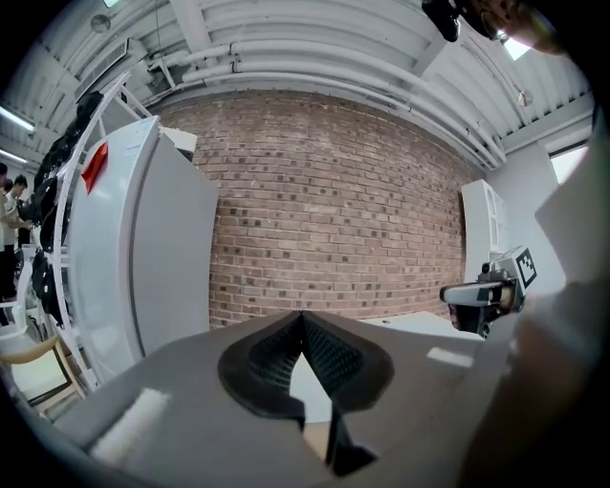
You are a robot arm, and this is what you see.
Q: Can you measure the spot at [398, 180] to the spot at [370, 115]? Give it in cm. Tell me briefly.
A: I'd say 68.4 centimeters.
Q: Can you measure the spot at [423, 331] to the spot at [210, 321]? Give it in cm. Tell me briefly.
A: I'd say 134.6 centimeters.
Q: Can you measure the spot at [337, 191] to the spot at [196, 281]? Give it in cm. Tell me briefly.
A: I'd say 95.3 centimeters.
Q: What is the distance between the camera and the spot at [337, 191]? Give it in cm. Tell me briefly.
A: The spot at [337, 191] sits about 89.4 centimeters away.
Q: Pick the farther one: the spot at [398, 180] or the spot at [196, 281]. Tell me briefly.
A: The spot at [398, 180] is farther.
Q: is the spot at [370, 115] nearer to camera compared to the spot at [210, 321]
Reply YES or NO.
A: NO.
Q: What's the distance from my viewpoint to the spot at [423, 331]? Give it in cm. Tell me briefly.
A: Approximately 67.3 centimeters.
